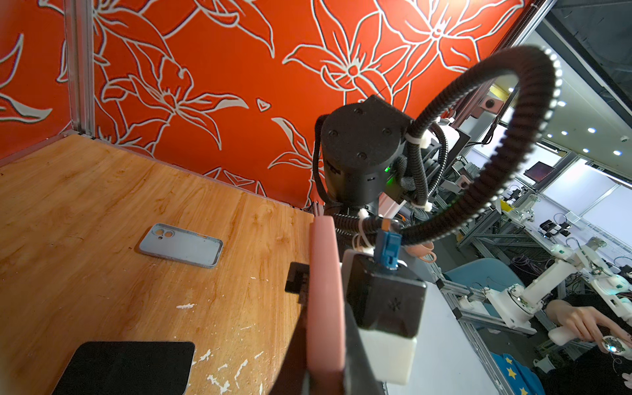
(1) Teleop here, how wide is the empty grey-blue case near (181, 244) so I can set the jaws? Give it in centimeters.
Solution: 7.1cm.
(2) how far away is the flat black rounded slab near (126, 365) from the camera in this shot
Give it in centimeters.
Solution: 31.1cm.
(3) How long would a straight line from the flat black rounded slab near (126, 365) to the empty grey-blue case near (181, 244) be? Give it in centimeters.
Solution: 21.4cm.
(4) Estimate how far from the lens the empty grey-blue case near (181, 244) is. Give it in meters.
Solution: 0.487m.
